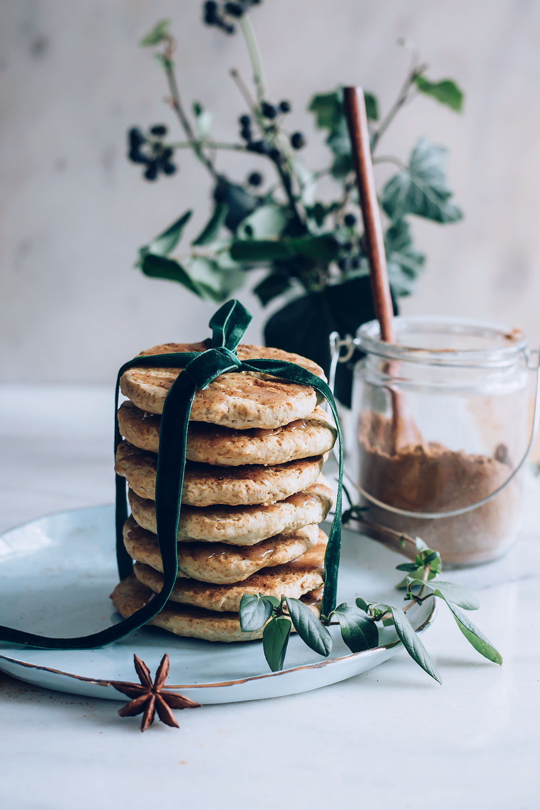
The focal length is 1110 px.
camera-to-star anise pod distance - 36.4 cm
the golden brown cookie at pixel [235, 440] to the brown spice powder in jar at pixel [439, 492] straight line - 13.0 cm
measured depth of the golden brown cookie at pixel [235, 440] - 38.9 cm
less depth (the leafy green sprig at pixel [291, 198] vs the wooden spoon handle) - the wooden spoon handle
the brown spice powder in jar distance from viewpoint - 48.3 cm
measured depth of the spot at [87, 324] - 77.9 cm
